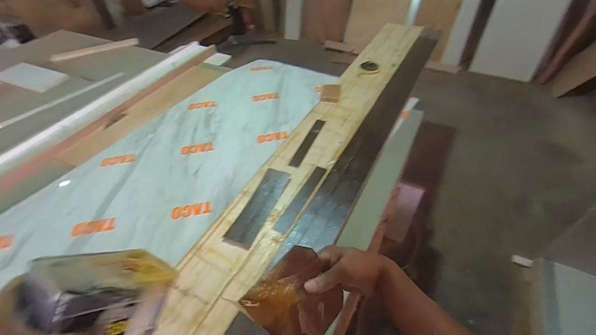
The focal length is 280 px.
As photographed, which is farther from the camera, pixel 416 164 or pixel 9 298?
pixel 416 164

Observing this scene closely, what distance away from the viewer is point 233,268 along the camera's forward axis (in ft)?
2.25

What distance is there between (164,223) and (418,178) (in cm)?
170.1

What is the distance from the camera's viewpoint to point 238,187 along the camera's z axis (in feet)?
2.94

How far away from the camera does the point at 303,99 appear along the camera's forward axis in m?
1.22

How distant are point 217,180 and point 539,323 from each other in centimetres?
149.6

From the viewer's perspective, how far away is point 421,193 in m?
1.30

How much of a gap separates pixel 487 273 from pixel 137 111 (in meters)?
1.84

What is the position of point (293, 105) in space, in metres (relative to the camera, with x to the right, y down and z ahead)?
(-0.018, -0.259, 1.186)

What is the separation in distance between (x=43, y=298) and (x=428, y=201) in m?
1.97

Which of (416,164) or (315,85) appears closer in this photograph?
(315,85)

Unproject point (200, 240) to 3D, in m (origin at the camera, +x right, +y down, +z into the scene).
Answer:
(-0.256, 0.192, 0.749)

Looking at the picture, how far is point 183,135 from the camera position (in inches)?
42.69

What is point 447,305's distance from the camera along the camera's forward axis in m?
1.48

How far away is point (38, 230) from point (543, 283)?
6.347ft

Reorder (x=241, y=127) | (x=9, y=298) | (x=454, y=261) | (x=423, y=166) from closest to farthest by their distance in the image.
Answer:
(x=9, y=298) → (x=241, y=127) → (x=454, y=261) → (x=423, y=166)

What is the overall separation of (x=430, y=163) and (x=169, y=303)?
1.77 metres

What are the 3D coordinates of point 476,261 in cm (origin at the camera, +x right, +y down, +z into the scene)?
(93.1, 49.0, 148.7)

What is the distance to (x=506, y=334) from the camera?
1.39m

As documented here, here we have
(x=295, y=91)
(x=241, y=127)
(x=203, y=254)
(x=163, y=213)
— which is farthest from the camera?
(x=295, y=91)

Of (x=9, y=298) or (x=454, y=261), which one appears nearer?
(x=9, y=298)

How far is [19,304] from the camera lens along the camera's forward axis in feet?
1.13

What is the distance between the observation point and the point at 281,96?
1.25 metres
